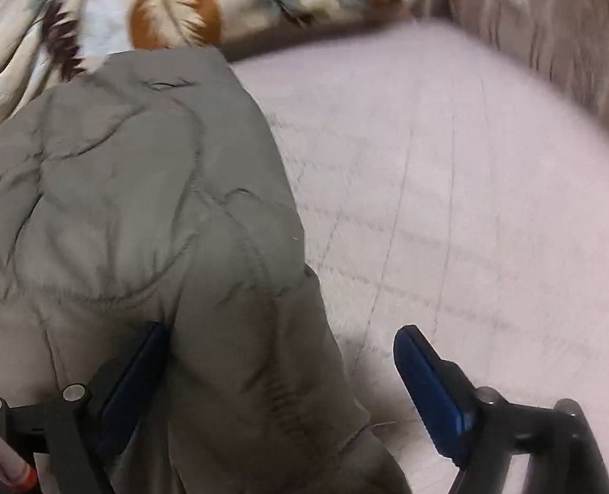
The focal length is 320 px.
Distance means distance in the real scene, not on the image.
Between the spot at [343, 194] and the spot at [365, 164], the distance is 3 cm.
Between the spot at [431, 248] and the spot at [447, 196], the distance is 4 cm.
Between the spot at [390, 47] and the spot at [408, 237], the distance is 28 cm.
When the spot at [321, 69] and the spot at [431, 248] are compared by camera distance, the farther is the spot at [321, 69].
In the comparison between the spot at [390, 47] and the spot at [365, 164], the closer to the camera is the spot at [365, 164].
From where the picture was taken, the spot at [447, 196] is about 19 cm away.
